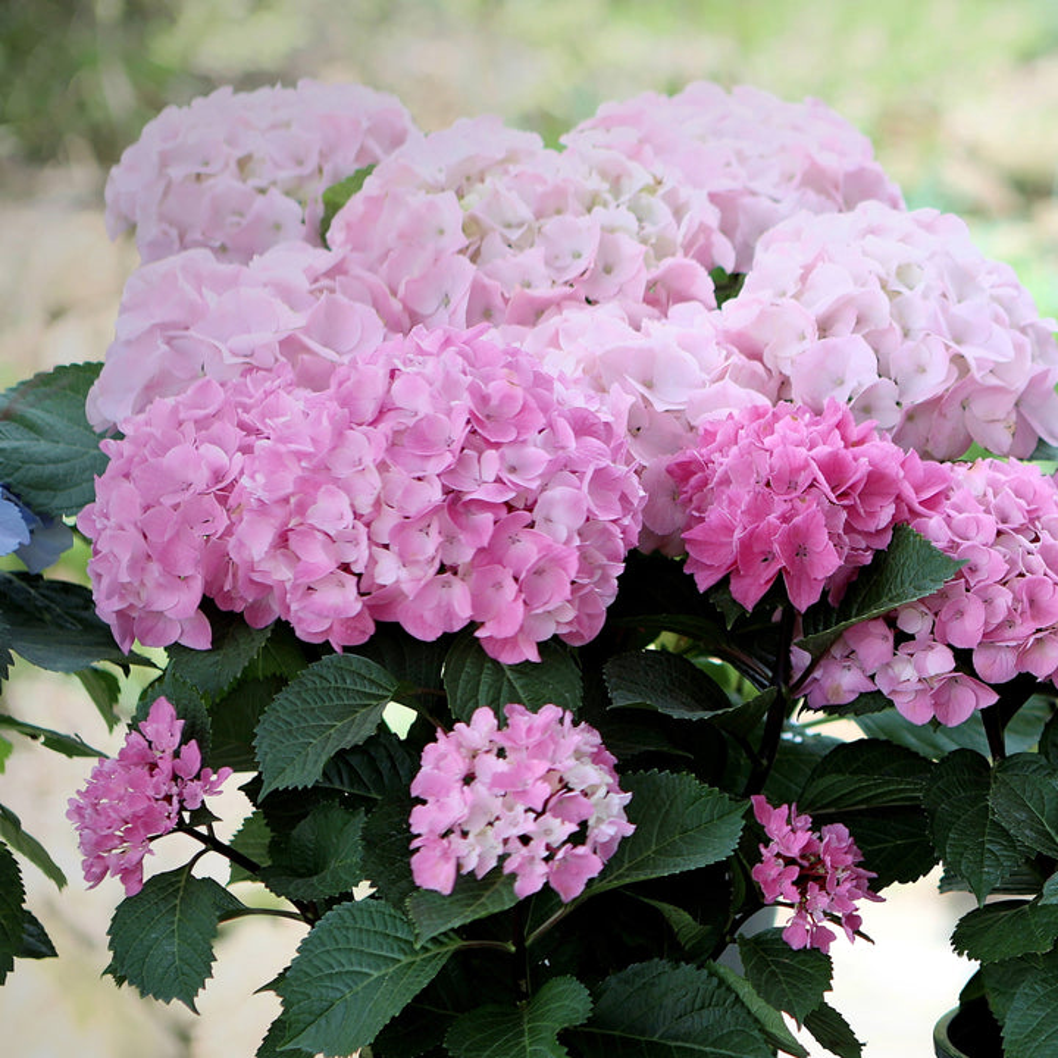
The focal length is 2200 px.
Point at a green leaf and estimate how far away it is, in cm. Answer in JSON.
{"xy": [669, 1017], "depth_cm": 73.3}
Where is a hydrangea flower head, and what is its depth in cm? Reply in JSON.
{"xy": [247, 165], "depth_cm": 97.7}
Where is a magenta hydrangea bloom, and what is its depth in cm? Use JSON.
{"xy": [369, 504], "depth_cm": 73.4}
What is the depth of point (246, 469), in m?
0.76
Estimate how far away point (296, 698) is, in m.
0.74
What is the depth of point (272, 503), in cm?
73.8
